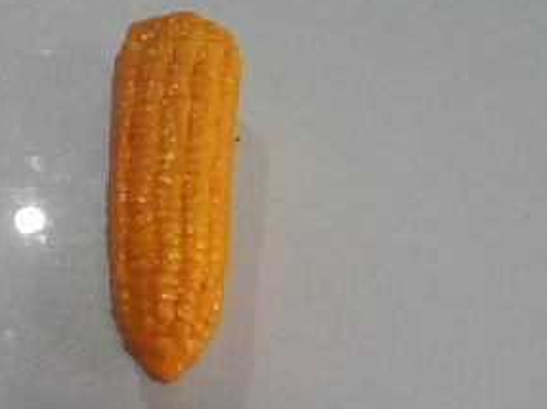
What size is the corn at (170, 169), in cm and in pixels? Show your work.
Actual size ≈ 13.2 cm
Edges: (156, 377), (182, 12)
Size in the image = √((182 - 156)² + (377 - 12)²) = 366 px
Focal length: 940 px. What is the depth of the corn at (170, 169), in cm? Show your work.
Depth = focal length · actual size / size in the image = 940 · 13.2 / 366 = 33.9 cm
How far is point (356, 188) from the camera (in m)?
0.353
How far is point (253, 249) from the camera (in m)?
0.342
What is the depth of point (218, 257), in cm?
30.9
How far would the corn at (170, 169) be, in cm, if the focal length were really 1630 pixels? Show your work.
Depth = focal length · actual size / size in the image = 1630 · 13.2 / 366 = 58.8 cm
